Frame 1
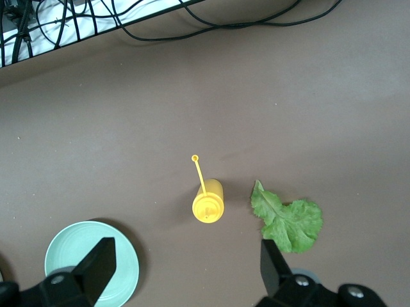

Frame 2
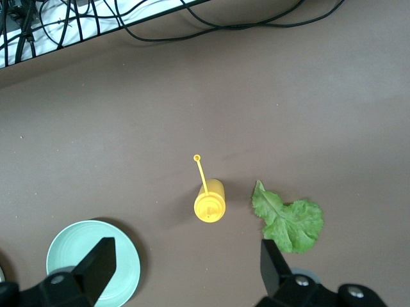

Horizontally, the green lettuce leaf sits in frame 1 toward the right.
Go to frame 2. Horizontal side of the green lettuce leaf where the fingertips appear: left
